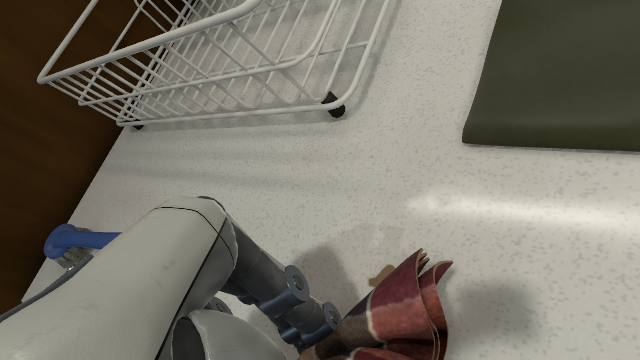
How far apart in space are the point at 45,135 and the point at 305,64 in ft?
1.261

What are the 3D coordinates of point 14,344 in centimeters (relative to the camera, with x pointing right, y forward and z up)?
(-5.1, 6.8, -2.7)

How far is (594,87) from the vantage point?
0.218 meters

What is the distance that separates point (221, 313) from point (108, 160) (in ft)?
1.802

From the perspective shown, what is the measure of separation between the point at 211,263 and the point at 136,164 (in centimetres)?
45.0

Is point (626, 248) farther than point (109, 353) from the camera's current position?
Yes

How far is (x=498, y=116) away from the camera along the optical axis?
0.239m

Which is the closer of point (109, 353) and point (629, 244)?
point (109, 353)

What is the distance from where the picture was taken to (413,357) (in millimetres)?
161

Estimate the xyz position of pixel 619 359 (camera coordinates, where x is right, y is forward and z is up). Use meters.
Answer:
(0.119, 0.163, -0.072)

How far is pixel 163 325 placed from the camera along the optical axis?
0.086 meters

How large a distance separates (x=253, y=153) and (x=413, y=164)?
0.166 m

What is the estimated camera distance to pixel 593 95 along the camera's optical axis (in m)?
0.216

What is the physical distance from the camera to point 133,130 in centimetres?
57.5

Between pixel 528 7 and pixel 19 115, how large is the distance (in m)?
0.581

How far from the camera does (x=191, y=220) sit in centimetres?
11.9

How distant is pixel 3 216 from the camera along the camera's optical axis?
1.688 feet

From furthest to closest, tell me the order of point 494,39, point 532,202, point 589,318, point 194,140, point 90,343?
point 194,140 → point 494,39 → point 532,202 → point 589,318 → point 90,343

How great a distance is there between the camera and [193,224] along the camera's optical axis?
118 millimetres

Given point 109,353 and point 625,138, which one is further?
point 625,138

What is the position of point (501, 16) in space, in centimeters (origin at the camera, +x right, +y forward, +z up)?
(11.9, 26.7, 10.7)

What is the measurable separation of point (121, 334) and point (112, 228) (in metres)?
0.441

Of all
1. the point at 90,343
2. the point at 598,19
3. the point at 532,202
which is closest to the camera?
the point at 90,343
